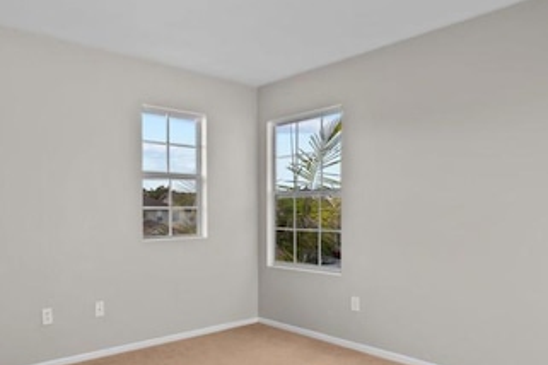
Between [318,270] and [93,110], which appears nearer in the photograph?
[93,110]

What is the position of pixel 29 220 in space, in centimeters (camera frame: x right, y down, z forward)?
(-183, 28, 312)

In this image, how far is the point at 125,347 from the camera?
3.66m

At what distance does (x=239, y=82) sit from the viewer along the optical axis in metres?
4.82

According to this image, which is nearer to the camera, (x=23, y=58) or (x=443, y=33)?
(x=23, y=58)

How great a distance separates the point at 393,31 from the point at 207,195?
2.11 meters

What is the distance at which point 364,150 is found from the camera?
415 centimetres

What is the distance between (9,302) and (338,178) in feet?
9.80

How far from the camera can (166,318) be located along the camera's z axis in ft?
13.1

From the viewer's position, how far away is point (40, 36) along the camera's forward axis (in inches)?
129

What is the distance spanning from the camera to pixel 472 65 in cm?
359

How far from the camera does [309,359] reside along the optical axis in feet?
12.2

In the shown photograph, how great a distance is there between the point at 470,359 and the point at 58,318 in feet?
10.0

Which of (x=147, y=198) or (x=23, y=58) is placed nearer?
(x=23, y=58)

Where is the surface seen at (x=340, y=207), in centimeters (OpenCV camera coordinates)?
(56, 24, 431)

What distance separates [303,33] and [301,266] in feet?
7.25

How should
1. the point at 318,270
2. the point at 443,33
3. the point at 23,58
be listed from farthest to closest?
the point at 318,270, the point at 443,33, the point at 23,58

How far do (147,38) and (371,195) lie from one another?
7.41 feet

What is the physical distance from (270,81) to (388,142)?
1.48 meters

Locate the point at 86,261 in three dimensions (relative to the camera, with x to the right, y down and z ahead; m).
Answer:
(-1.54, 0.65, 3.45)

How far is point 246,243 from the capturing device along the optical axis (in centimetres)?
481

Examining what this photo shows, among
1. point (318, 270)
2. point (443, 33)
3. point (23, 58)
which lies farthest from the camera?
point (318, 270)

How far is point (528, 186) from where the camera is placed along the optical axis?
3.31 meters
